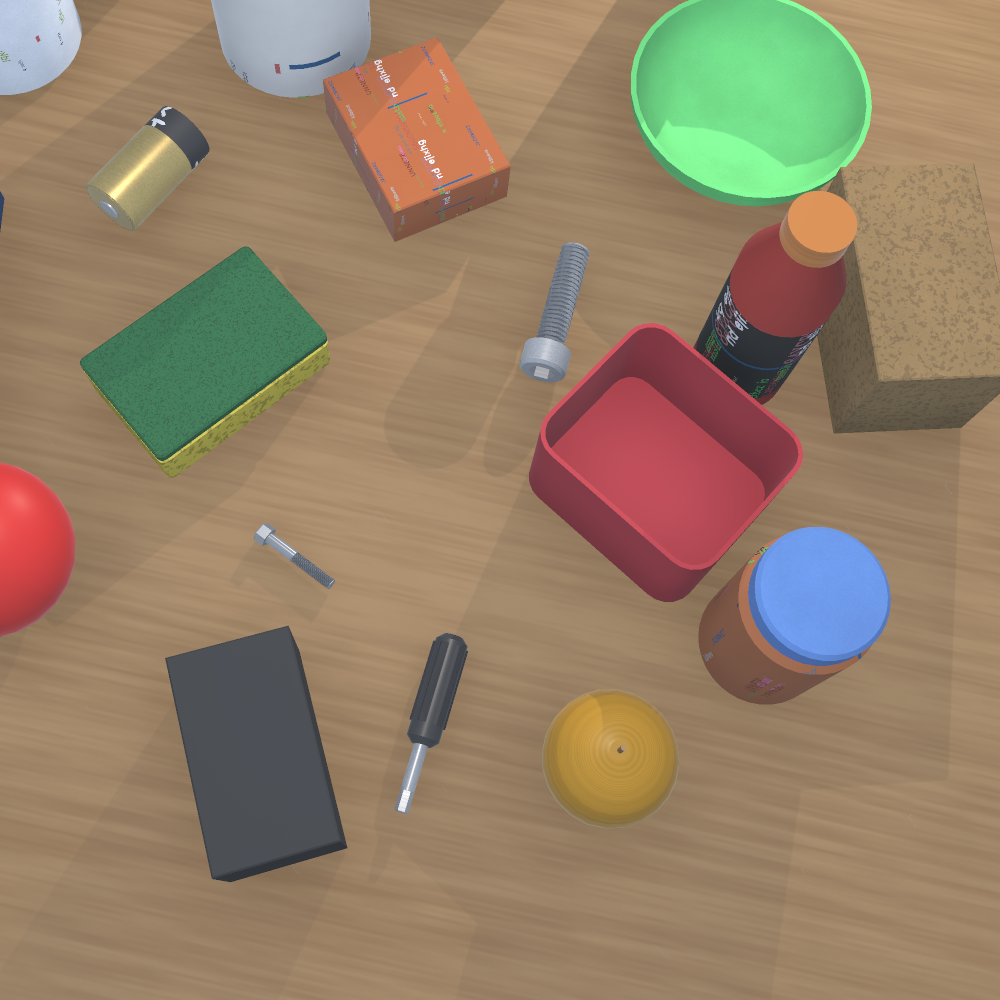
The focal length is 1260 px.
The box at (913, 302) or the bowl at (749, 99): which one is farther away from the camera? bowl
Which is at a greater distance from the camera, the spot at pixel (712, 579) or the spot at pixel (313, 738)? spot at pixel (712, 579)
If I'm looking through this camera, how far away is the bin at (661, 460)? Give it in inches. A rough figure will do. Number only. 26
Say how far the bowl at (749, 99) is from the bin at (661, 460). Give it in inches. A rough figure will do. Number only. 9
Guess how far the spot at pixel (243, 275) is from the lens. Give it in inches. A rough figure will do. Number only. 25
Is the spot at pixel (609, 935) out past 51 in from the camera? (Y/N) N
